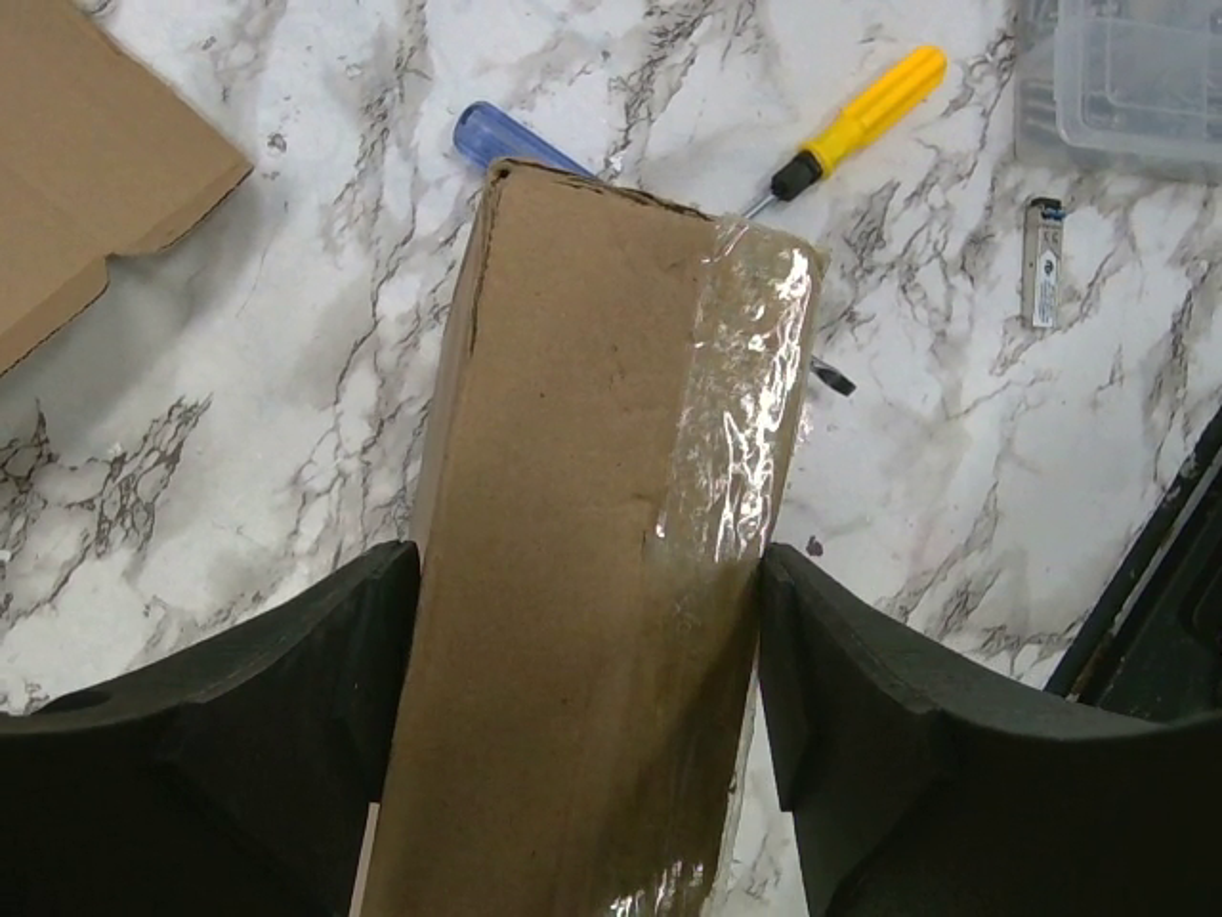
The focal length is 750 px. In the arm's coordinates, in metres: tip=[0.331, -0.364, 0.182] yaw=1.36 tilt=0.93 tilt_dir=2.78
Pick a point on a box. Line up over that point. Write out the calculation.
Box: pixel (621, 383)
Going straight down, the gripper lands at: (583, 562)
Offset right in the image: about 0.002 m
Offset up in the image: about 0.032 m
Image right, in the arm's axes = (cos(yaw), sin(yaw)) = (cos(1.36), sin(1.36)) = (0.209, 0.978)
Image up, in the arm's axes = (-sin(yaw), cos(yaw)) = (-0.978, 0.209)
Move = offset right * image right + offset up * image up = 0.002 * (0.209, 0.978) + 0.032 * (-0.978, 0.209) = (-0.031, 0.009) m
Goal = tip + move = (0.331, -0.364) + (-0.031, 0.009) = (0.300, -0.355) m
Distance to move = sqrt((-0.031)^2 + 0.009^2) = 0.032 m
Lined up already (within 0.02 m)? 0.032 >= 0.02, so no
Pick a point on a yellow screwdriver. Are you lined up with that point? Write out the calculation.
Yellow screwdriver: pixel (913, 77)
Going straight down, the gripper lands at: (583, 562)
Offset right in the image: about 0.168 m
Offset up in the image: about 0.195 m
Image right, in the arm's axes = (cos(yaw), sin(yaw)) = (cos(1.36), sin(1.36)) = (0.209, 0.978)
Image up, in the arm's axes = (-sin(yaw), cos(yaw)) = (-0.978, 0.209)
Move = offset right * image right + offset up * image up = 0.168 * (0.209, 0.978) + 0.195 * (-0.978, 0.209) = (-0.156, 0.205) m
Goal = tip + move = (0.331, -0.364) + (-0.156, 0.205) = (0.175, -0.159) m
Distance to move = sqrt((-0.156)^2 + 0.205^2) = 0.258 m
Lined up (within 0.02 m)? 0.258 >= 0.02, so no
